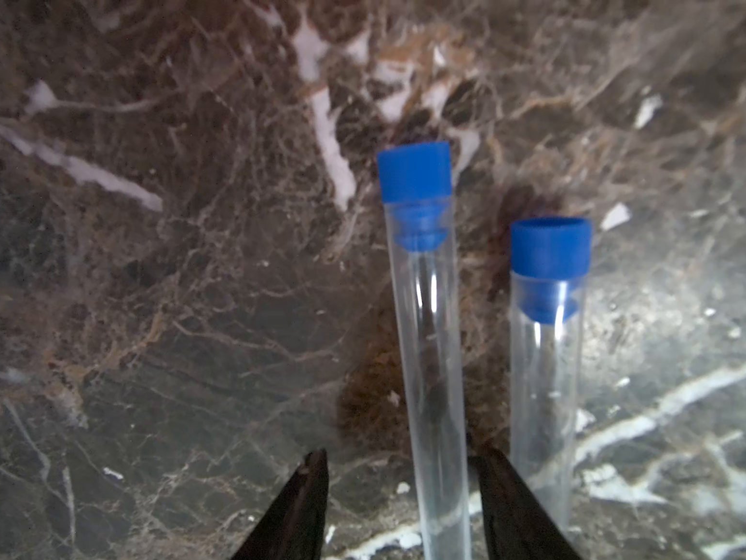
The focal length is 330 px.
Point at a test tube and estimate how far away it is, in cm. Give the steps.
Location: (437, 409)
Edges: (402, 365), (460, 359)
Span in pixels = √((460 − 402)² + (365 − 359)²) = 58 px
True span ≈ 1.6 cm
Depth = focal length × true span / span in pixels = 330 × 1.6 / 58 = 9.1 cm
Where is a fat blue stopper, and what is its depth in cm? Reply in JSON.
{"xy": [549, 242], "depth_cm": 6.3}
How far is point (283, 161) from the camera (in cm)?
8.2
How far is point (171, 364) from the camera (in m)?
0.107
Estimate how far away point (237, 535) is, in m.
0.124
